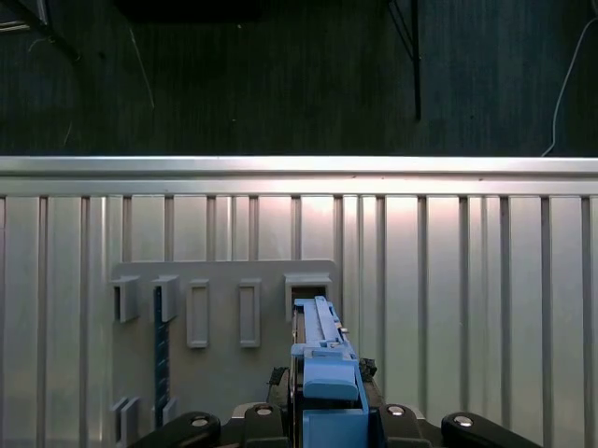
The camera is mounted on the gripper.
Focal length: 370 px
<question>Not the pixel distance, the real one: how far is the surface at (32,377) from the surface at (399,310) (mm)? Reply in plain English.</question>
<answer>~349 mm</answer>
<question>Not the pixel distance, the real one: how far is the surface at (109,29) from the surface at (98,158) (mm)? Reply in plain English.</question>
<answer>~1098 mm</answer>
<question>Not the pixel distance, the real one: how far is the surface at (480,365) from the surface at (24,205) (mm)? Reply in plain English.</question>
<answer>~454 mm</answer>
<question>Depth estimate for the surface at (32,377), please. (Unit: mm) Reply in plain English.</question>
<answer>The depth is 340 mm.</answer>
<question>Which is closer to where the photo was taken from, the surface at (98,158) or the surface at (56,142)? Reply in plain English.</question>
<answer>The surface at (98,158) is nearer the lens.</answer>
